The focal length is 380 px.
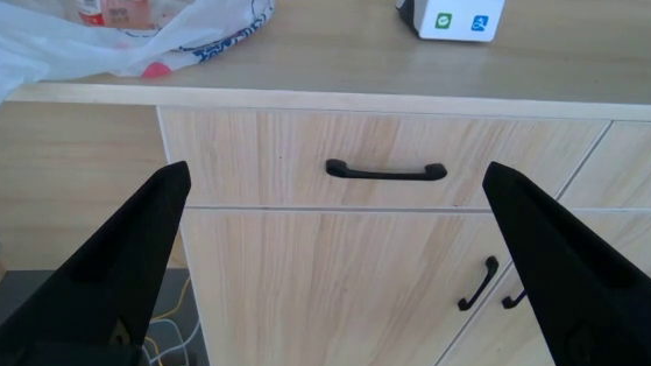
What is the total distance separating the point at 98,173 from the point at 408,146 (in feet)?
2.83

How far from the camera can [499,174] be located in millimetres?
129

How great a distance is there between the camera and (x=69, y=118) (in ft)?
2.73

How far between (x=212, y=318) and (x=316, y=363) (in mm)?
242

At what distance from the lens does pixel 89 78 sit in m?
0.30

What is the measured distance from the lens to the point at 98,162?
36.15 inches

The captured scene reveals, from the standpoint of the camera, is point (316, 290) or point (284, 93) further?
point (316, 290)

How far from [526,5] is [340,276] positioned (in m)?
0.50

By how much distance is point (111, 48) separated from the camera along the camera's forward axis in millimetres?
301

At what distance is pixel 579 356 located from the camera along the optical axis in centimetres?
8.5

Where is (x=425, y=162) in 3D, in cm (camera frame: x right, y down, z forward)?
(10.2, -2.0, 39.1)

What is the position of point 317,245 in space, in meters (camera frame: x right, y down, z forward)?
(-0.009, 0.077, 0.465)

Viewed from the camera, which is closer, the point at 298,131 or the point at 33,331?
the point at 33,331

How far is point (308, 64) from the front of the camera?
1.199ft

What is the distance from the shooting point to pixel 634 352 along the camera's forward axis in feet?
0.23

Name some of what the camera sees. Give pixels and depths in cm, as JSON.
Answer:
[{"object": "drawer", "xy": [254, 147], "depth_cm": 35.8}]

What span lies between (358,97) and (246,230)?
0.662 ft

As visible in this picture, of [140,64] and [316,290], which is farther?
[316,290]
